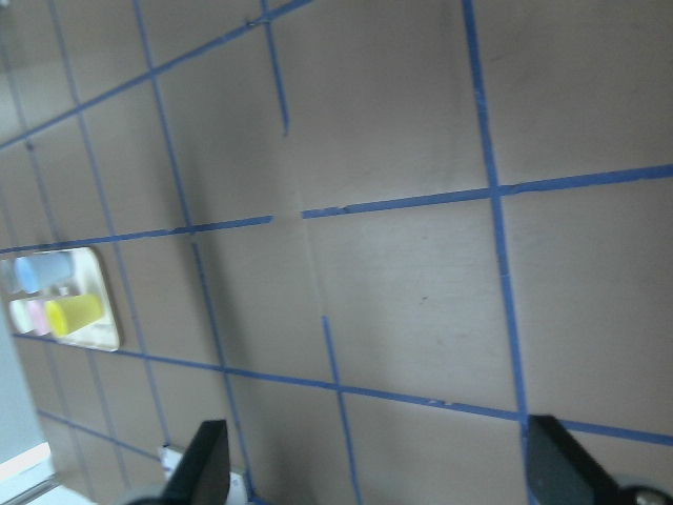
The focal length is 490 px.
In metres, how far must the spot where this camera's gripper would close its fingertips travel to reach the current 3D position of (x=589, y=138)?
0.36

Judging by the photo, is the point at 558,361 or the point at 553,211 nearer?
the point at 553,211

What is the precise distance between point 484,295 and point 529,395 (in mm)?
111

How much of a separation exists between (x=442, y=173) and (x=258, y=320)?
14.49 inches

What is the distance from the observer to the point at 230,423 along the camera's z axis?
0.83 meters

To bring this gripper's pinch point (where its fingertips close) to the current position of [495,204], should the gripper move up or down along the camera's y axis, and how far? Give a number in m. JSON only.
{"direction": "up", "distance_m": 0.104}

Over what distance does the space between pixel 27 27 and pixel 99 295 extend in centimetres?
53.0

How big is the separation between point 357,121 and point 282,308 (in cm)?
28.6

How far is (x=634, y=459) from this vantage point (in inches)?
17.81

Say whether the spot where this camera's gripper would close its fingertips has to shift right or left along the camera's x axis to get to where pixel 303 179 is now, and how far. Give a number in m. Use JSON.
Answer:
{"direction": "left", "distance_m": 0.056}

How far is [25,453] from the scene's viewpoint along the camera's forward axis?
4.606 feet

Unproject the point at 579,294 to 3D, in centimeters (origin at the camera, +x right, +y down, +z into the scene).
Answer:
(22.1, 3.8, 44.8)

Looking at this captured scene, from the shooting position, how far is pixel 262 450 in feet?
2.62

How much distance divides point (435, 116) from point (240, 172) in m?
0.30

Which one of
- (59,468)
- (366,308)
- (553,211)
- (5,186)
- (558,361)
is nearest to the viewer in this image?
(553,211)

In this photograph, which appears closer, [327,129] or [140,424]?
[327,129]

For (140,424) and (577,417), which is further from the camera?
(140,424)

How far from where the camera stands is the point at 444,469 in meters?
0.59

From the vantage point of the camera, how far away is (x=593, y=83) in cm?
40.3

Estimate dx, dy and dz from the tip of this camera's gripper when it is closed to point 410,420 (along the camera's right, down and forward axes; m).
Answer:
(0.076, 0.148, 0.440)

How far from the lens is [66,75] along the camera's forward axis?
879mm

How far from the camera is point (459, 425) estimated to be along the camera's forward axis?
0.56 metres

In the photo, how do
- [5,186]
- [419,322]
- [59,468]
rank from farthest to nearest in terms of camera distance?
1. [59,468]
2. [5,186]
3. [419,322]

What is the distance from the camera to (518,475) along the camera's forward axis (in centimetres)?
52.9

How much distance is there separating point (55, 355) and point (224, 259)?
0.77 m

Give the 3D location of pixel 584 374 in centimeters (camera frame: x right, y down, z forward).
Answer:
(23.2, 11.5, 46.3)

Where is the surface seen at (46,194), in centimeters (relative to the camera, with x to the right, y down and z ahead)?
(-62.1, -12.5, 103.8)
